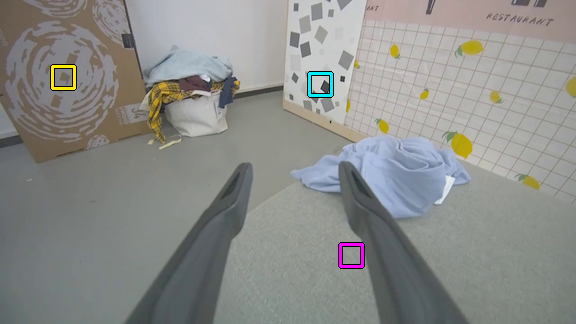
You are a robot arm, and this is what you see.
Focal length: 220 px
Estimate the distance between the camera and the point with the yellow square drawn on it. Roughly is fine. 90 centimetres.
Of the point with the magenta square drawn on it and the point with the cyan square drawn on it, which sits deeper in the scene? The point with the cyan square drawn on it.
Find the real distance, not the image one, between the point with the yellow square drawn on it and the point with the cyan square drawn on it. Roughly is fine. 124 centimetres.
